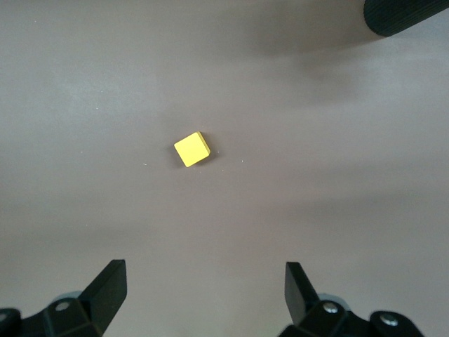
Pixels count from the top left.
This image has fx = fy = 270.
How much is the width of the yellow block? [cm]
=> 5.3
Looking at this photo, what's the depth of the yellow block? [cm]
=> 50.0
